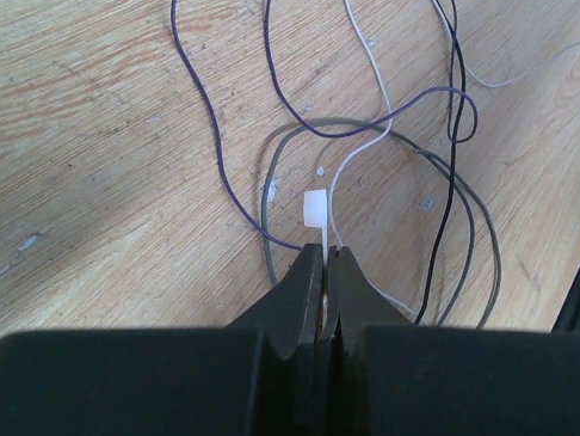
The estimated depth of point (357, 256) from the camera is 10.5 in.
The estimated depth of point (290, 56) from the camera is 9.9 in.
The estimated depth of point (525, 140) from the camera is 14.3 in.
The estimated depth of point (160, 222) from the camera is 8.3 in.
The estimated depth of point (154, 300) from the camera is 8.1 in.
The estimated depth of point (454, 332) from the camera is 1.3 in.
